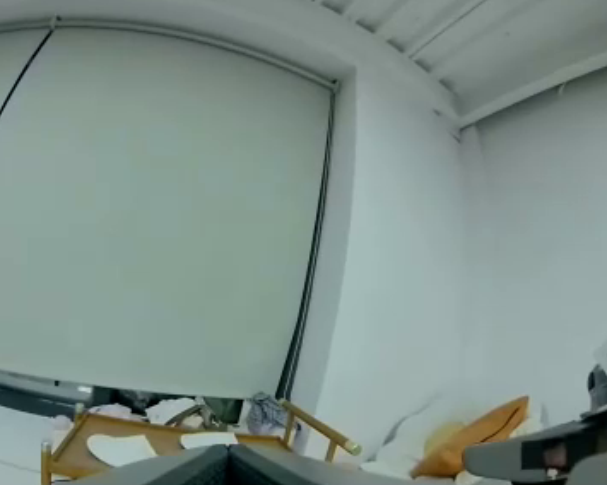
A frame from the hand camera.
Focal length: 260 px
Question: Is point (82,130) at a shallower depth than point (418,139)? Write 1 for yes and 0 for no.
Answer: 1

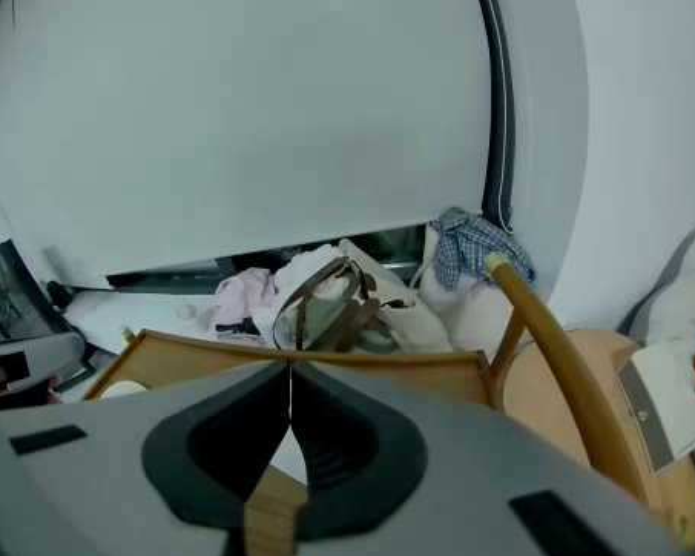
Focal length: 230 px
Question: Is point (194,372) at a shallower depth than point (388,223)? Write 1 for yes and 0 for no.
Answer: 1

